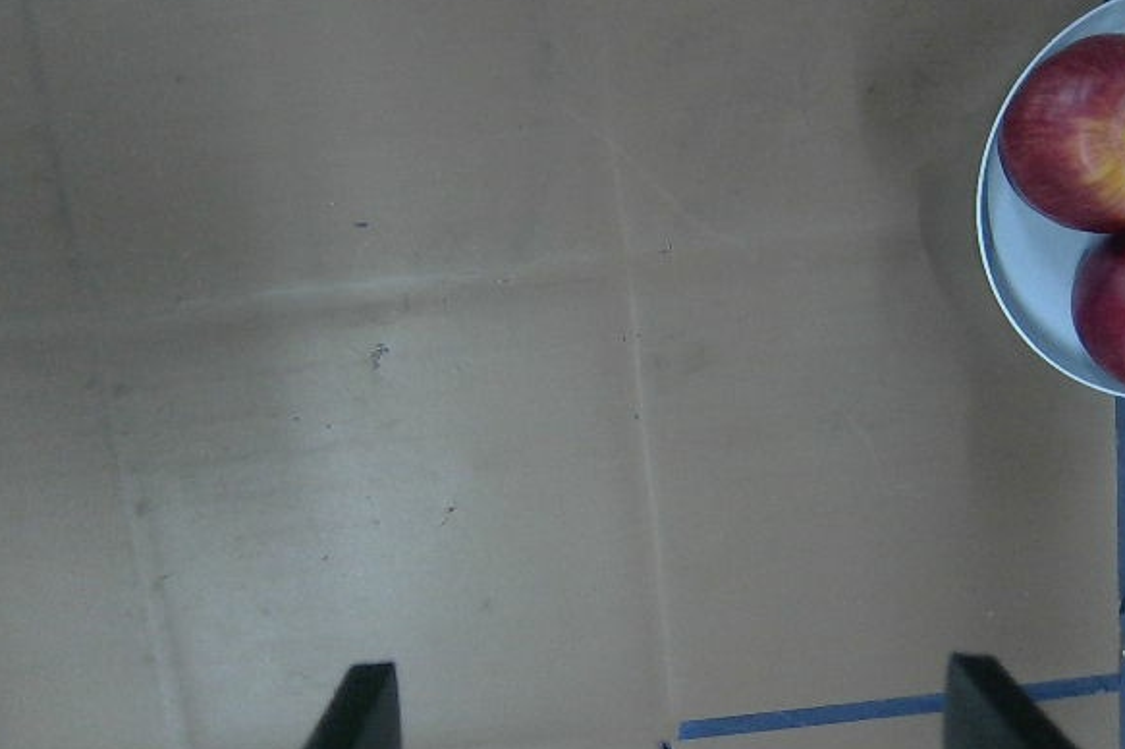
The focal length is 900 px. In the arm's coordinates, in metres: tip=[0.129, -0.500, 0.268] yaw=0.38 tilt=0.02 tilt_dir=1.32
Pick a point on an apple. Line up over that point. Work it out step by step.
Apple: pixel (1108, 124)
Spot straight below the gripper: (623, 430)
Offset right in the image: about 0.186 m
Offset up in the image: about 0.126 m
Image right, in the arm's axes = (cos(yaw), sin(yaw)) = (cos(0.38), sin(0.38)) = (0.929, 0.371)
Image up, in the arm's axes = (-sin(yaw), cos(yaw)) = (-0.371, 0.929)
Move = offset right * image right + offset up * image up = 0.186 * (0.929, 0.371) + 0.126 * (-0.371, 0.929) = (0.126, 0.186) m
Goal = tip + move = (0.129, -0.500) + (0.126, 0.186) = (0.255, -0.314) m
Distance to move = sqrt(0.126^2 + 0.186^2) = 0.225 m
Lined up already (within 0.02 m)? 0.225 >= 0.02, so no
